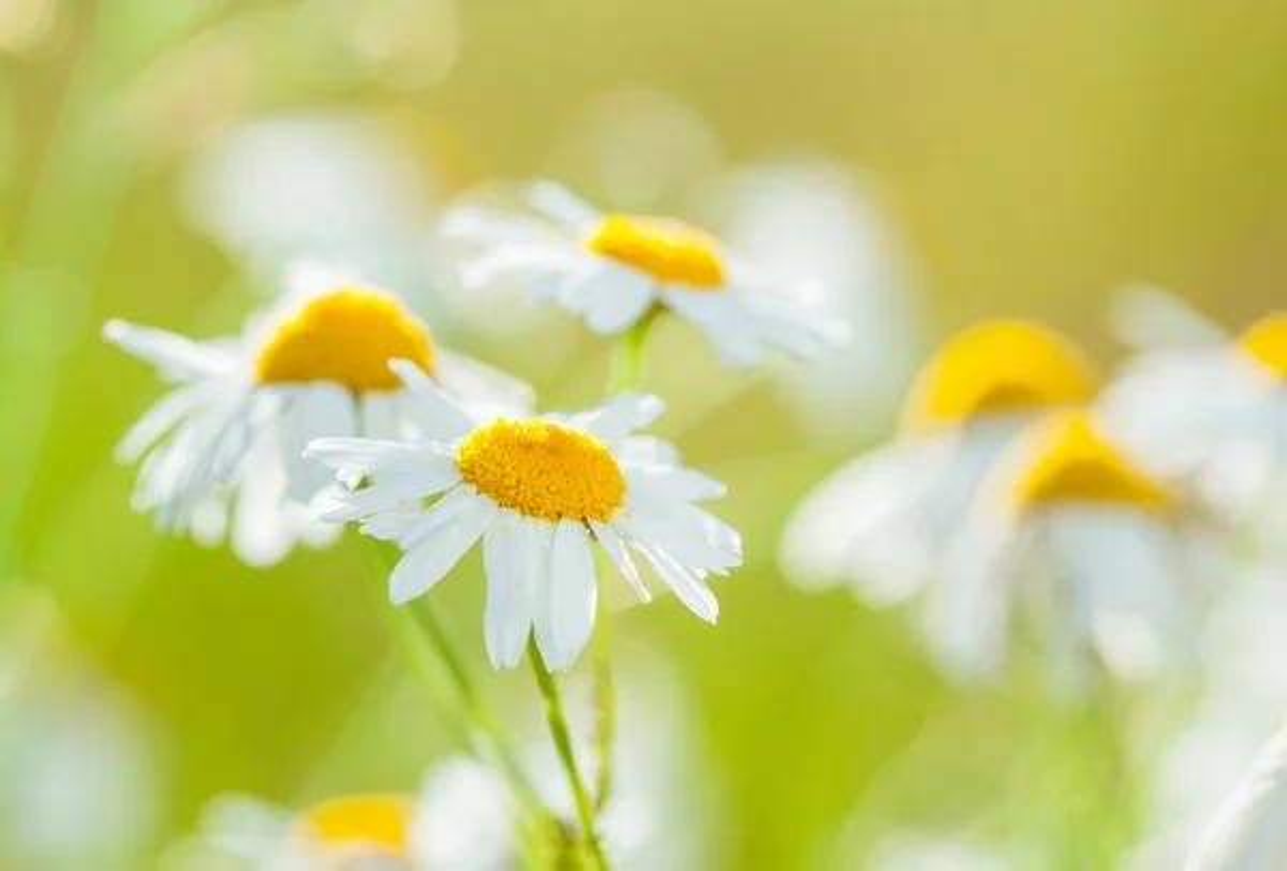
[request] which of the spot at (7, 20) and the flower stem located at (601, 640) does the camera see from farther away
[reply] spot at (7, 20)
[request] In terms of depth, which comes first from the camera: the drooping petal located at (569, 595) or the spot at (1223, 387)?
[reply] drooping petal located at (569, 595)
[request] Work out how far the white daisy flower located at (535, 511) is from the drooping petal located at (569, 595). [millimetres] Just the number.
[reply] 9
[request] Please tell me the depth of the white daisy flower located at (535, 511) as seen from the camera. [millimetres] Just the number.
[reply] 249
